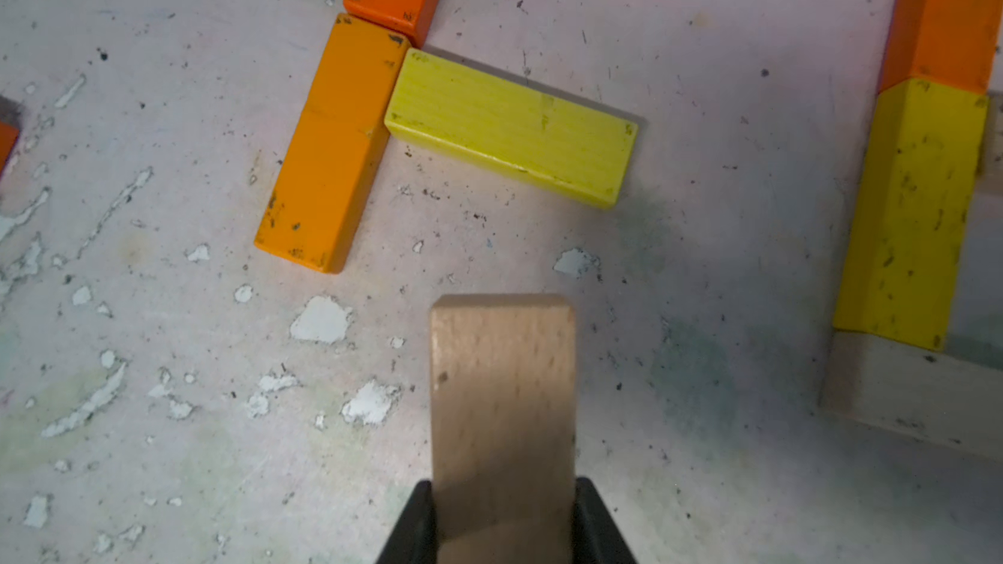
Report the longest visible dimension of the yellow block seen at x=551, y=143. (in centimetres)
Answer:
My estimate is 8.9 cm.
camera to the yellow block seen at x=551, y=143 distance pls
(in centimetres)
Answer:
Somewhere near 14.8 cm.
